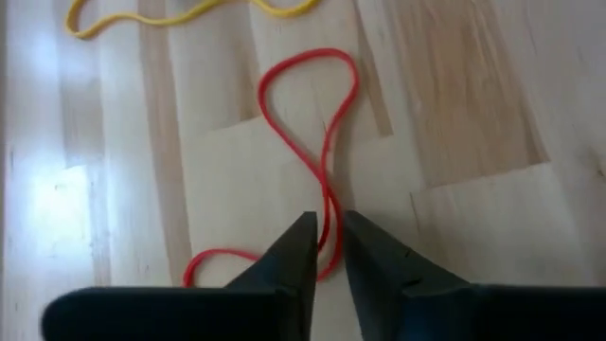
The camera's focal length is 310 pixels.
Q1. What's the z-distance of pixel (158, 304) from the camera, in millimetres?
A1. 35

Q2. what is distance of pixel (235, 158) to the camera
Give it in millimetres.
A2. 129

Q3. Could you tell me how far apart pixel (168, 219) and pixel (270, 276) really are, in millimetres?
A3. 90

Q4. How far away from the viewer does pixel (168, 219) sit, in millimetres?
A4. 134

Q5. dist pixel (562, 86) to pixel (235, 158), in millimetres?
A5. 118

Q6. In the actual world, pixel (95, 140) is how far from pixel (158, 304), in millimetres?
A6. 153

